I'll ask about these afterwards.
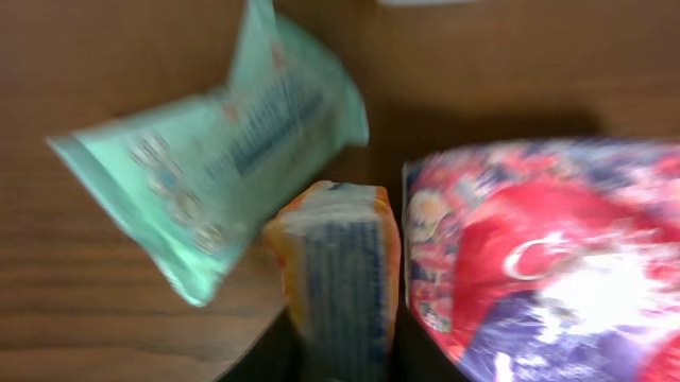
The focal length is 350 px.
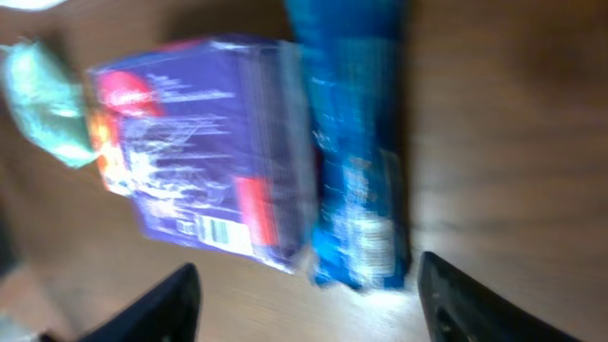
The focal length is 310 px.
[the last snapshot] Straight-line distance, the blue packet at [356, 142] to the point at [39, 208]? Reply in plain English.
Best guess: 0.534 m.
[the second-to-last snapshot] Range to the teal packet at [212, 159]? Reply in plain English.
Roughly 0.142 m from the viewpoint.
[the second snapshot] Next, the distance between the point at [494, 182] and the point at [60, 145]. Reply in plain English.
Best guess: 0.359 m.
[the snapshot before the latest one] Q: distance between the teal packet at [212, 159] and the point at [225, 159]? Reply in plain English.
Best guess: 0.005 m.
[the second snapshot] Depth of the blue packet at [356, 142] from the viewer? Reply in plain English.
Looks like 0.135 m.
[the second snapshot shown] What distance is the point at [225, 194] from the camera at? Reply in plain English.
About 0.161 m from the camera.
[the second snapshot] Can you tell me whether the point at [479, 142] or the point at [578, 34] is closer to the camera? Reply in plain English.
Looks like the point at [578, 34].
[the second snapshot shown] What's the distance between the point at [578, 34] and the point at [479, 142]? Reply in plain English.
I get 0.052 m.
